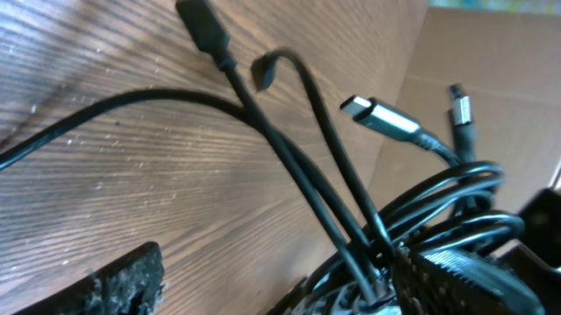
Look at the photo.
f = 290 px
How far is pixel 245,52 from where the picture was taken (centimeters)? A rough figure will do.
21 cm
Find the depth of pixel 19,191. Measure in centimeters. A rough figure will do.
12 cm
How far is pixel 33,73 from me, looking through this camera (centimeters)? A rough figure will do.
11 cm
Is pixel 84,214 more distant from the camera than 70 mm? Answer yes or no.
yes
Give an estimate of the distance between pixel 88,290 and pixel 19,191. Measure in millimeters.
90 mm
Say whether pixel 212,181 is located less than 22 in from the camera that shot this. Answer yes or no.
yes
